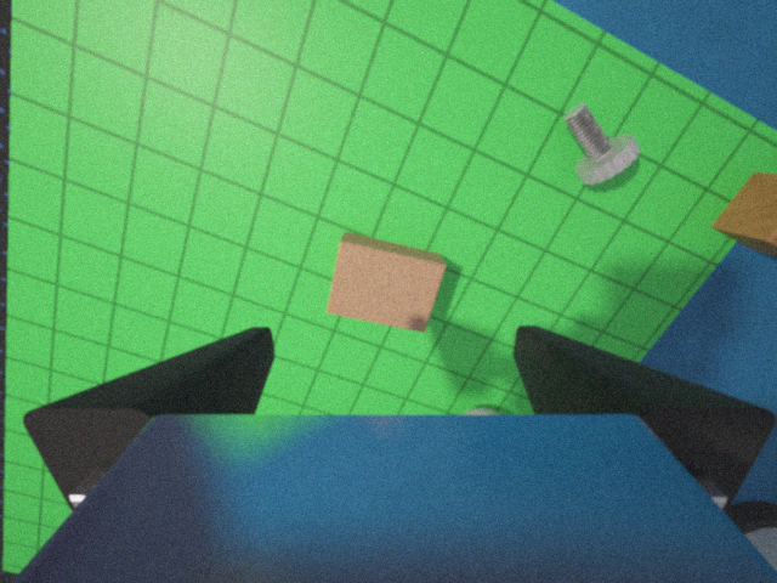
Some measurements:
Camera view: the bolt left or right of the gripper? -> right
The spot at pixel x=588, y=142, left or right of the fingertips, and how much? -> right by 0.099 m
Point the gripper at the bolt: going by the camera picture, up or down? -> up
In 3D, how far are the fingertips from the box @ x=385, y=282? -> 0.092 m
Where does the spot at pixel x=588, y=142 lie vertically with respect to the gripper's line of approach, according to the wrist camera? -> up by 0.056 m
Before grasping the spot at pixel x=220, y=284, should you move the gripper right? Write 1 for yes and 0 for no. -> 0
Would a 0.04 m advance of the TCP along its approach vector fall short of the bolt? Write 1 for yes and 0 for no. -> 1
